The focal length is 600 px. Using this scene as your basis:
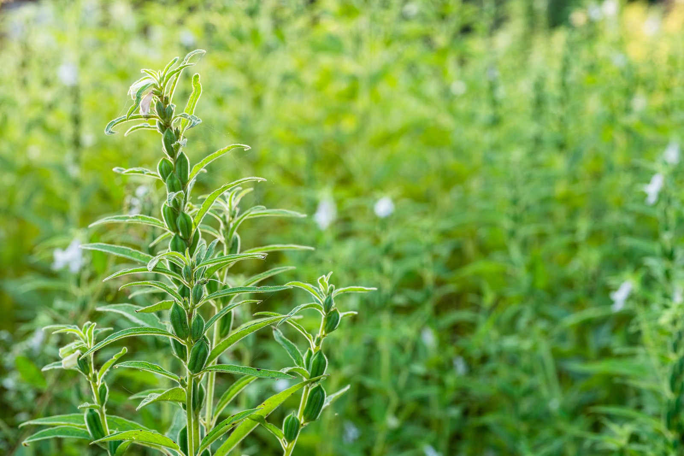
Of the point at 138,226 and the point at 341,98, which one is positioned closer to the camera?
the point at 138,226

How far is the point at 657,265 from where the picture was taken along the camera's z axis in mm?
1824

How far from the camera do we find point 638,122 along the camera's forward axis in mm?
3555

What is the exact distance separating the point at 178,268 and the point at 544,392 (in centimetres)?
187

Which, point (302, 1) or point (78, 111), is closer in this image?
point (78, 111)

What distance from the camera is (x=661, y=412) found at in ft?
6.10

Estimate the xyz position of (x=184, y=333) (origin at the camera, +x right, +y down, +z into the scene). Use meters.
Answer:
(-0.22, 0.15, 0.85)

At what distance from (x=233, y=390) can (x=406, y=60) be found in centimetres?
318

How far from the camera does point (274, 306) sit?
9.20 ft

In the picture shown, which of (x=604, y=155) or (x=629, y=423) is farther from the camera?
(x=604, y=155)

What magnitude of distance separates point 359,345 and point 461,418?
600mm

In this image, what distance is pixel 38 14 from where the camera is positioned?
4254 mm

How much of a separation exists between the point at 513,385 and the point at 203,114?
8.27 ft

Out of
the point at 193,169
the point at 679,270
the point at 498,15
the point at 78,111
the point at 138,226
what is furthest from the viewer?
the point at 498,15

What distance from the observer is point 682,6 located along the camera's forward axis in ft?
23.5

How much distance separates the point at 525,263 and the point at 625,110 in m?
1.31

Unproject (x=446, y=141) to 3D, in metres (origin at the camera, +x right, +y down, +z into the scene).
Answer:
(0.62, -0.51, 3.56)

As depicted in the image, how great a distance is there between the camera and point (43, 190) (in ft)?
12.0

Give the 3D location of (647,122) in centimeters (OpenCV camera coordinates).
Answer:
(179, -62, 351)

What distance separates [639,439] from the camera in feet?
7.66

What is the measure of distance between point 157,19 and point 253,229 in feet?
5.08

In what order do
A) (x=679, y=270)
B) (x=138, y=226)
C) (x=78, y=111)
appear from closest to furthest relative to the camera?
(x=138, y=226), (x=679, y=270), (x=78, y=111)

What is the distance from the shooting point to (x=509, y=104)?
440cm
